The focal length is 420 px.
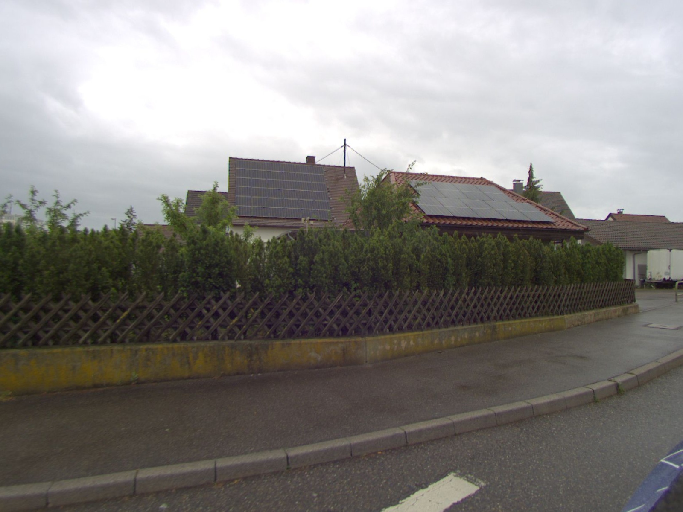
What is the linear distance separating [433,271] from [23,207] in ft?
29.1

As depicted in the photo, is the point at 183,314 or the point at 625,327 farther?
the point at 625,327

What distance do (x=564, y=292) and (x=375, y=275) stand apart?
457cm

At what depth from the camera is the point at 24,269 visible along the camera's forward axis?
4.58 metres

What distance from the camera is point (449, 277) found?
700cm

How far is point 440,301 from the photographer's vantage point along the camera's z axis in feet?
21.2

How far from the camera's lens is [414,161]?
10.1m

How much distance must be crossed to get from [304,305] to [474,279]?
11.5 feet

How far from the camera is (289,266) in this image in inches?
222

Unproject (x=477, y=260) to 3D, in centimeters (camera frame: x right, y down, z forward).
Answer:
(238, 7, 749)

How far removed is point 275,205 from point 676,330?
2268 cm

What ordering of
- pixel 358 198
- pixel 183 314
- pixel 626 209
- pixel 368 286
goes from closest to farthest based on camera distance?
pixel 183 314, pixel 368 286, pixel 358 198, pixel 626 209

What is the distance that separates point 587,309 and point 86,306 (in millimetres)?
9362

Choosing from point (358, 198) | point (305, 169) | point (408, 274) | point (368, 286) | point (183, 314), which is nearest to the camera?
point (183, 314)

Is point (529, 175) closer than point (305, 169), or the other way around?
point (305, 169)

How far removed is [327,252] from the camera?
572 cm

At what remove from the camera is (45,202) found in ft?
31.6

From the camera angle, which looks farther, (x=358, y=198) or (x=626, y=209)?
(x=626, y=209)

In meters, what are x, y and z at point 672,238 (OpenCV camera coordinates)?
(23.44, -1.23, 30.43)

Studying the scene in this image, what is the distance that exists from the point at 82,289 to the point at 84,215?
5870 mm

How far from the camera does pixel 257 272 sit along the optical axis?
5435 mm

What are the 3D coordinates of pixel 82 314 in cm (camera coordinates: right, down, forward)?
(-289, 63, 468)

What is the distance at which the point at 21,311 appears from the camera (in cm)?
469
